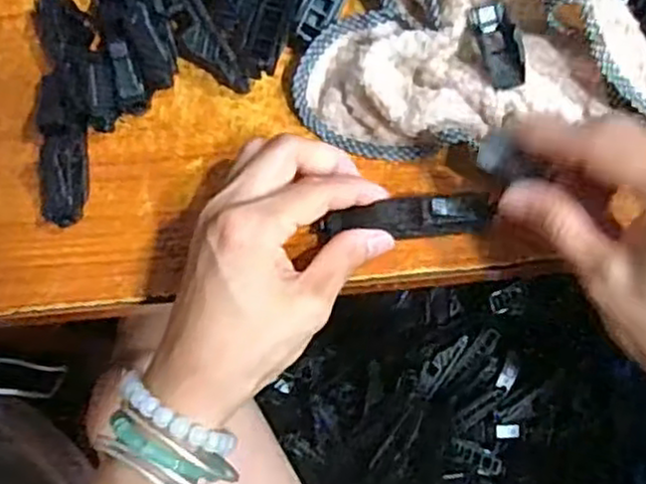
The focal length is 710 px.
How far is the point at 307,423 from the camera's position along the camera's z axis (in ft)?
2.102

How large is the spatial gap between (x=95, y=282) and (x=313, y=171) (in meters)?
0.117

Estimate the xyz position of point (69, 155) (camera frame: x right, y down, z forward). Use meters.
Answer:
(-0.119, -0.041, 0.354)

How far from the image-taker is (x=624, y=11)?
32.9cm

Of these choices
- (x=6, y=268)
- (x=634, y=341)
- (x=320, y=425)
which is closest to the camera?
(x=634, y=341)

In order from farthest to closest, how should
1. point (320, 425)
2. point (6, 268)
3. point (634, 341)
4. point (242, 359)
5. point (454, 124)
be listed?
point (320, 425)
point (6, 268)
point (454, 124)
point (242, 359)
point (634, 341)

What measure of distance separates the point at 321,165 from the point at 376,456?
0.361 m

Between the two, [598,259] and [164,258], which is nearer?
[598,259]

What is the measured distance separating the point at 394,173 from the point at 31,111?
18.4 cm

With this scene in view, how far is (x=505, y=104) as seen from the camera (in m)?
0.327

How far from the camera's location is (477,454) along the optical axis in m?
0.600

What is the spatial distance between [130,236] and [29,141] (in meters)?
0.072

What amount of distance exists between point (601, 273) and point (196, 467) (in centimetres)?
17.6

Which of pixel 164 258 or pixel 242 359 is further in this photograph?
pixel 164 258

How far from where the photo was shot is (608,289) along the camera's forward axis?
0.259 metres

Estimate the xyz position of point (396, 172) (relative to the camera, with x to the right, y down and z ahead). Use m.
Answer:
(0.036, -0.034, 0.345)

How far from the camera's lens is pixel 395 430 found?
613mm

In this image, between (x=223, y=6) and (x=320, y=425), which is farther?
(x=320, y=425)

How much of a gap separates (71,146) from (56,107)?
2.2cm

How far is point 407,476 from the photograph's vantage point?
0.599m

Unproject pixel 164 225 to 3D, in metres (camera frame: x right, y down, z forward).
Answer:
(-0.075, -0.008, 0.354)

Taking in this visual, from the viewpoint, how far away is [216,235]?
0.286m

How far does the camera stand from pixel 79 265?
1.157 feet
